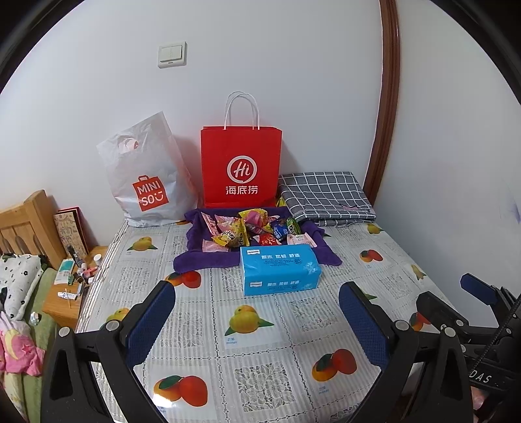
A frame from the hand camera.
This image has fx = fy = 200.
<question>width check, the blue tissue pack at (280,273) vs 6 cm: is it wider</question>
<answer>Yes.</answer>
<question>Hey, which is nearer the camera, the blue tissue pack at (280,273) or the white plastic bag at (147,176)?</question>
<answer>The blue tissue pack sits closer.</answer>
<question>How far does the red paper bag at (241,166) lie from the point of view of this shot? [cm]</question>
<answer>I'd estimate 54.8 cm.</answer>
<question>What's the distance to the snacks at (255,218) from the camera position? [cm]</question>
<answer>It's about 51.2 cm away.</answer>
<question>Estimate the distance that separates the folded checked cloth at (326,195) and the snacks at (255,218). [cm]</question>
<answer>Around 31.0 cm, point to point.</answer>
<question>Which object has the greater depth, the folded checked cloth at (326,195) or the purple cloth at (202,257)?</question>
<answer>It's the folded checked cloth.</answer>
